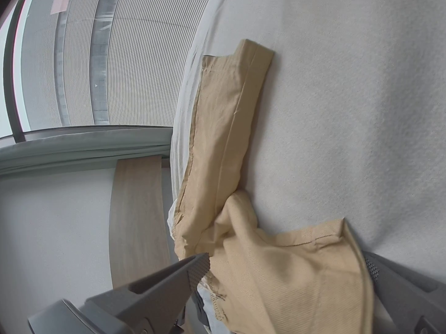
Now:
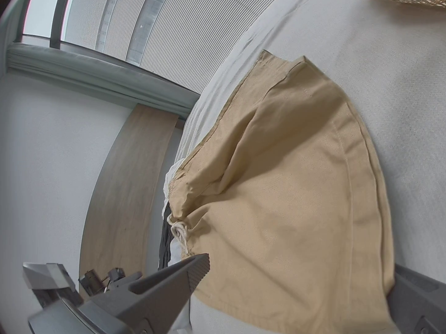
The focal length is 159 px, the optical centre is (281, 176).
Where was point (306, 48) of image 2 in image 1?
[246, 30]
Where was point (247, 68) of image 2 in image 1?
[199, 82]
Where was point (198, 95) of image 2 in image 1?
[171, 128]
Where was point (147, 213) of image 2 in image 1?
[167, 261]
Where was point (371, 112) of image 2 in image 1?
[361, 67]
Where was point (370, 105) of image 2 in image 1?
[355, 56]
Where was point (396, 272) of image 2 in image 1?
on the gripper
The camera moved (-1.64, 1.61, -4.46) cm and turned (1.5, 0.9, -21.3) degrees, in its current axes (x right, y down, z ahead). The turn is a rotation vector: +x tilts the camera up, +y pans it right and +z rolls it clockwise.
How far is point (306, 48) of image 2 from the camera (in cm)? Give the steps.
Same point in image 1: (246, 30)
Lens distortion: too large to triangulate
Estimated depth ≈ 19.1 cm
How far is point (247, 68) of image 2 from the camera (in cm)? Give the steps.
Same point in image 1: (199, 82)
Lens distortion: too large to triangulate
Estimated depth ≈ 35.5 cm
